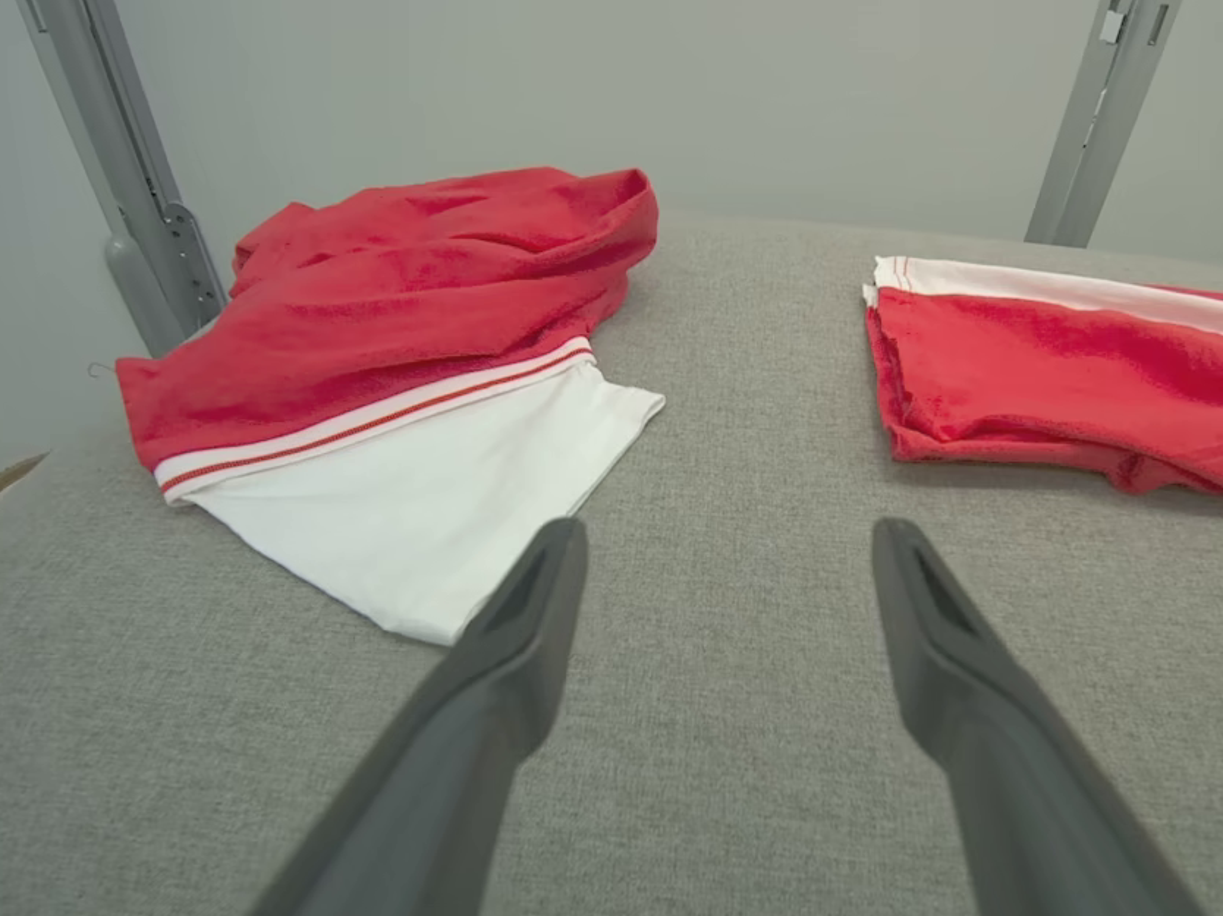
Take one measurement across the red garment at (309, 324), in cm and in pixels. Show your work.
True size ≈ 22.6 cm
Edge pixels: (121, 384), (655, 216)
Size in pixels = √((655 − 121)² + (384 − 216)²) = 560 px
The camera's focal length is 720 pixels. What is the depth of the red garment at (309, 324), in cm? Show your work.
Depth = focal length × true size ÷ size in pixels = 720 × 22.6 ÷ 560 = 29.1 cm
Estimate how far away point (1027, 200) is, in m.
0.778
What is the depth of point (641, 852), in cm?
18.3
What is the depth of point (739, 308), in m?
0.366
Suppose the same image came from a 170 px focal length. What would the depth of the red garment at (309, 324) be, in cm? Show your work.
Depth = focal length × true size ÷ size in pixels = 170 × 22.6 ÷ 560 = 6.9 cm
